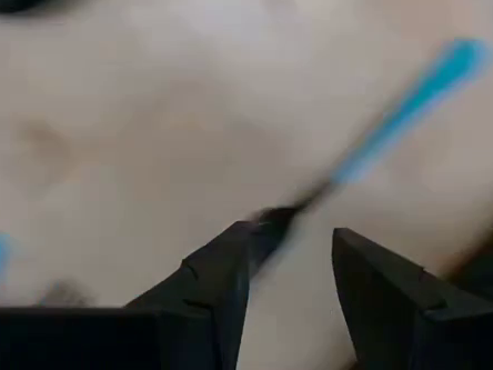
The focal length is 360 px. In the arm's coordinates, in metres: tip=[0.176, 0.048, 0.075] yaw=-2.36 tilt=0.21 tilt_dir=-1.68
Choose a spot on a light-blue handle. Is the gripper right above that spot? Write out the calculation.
Light-blue handle: at (462, 59)
Going straight down, the gripper lands at: (254, 170)
Error right in the image ≈ 0.120 m
Error up in the image ≈ 0.060 m
Image right, in the arm's axes = (cos(yaw), sin(yaw)) = (cos(-2.36), sin(-2.36)) = (-0.710, -0.704)
Image up, in the arm's axes = (-sin(yaw), cos(yaw)) = (0.704, -0.710)
Move = error right × image right + error up × image up = 0.120 × (-0.710, -0.704) + 0.060 × (0.704, -0.710) = (-0.043, -0.127) m
Goal = tip + move = (0.176, 0.048) + (-0.043, -0.127) = (0.133, -0.079) m
Length of the move = √((-0.043)² + (-0.127)²) = 0.134 m
Lined up (within 0.02 m)? 0.134 ≥ 0.02, so no
